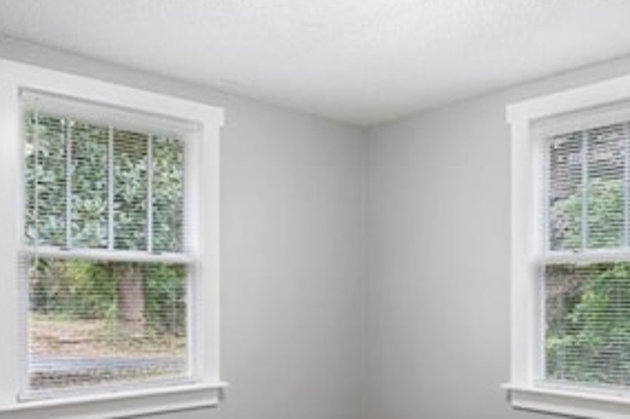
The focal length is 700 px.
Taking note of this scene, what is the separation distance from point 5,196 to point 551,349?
294cm

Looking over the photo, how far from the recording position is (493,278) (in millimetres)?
4064

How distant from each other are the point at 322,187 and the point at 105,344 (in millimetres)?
1782

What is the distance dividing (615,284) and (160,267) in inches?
97.0

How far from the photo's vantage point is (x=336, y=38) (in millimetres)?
3415

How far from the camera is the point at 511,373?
3889mm

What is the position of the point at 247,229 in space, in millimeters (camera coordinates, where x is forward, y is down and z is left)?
(4284, 135, 412)

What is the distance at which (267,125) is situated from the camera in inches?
176

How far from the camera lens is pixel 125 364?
3738 millimetres

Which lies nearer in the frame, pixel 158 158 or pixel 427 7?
pixel 427 7

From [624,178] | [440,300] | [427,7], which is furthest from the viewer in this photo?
[440,300]

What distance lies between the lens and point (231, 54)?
3650mm

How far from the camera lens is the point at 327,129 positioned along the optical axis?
478 cm

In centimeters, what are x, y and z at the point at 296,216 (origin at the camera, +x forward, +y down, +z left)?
(453, 6, 12)

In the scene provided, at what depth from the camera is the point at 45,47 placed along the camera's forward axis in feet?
11.6

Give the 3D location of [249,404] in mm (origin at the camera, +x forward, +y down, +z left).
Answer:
(4159, 1199, 399)

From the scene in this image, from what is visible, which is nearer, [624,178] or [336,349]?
[624,178]

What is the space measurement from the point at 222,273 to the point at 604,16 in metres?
2.40

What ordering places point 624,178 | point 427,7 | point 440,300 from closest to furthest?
point 427,7, point 624,178, point 440,300

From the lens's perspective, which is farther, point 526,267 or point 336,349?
point 336,349

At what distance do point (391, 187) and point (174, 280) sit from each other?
162 cm

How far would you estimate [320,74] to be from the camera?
3.92 metres

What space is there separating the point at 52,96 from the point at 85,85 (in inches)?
7.0
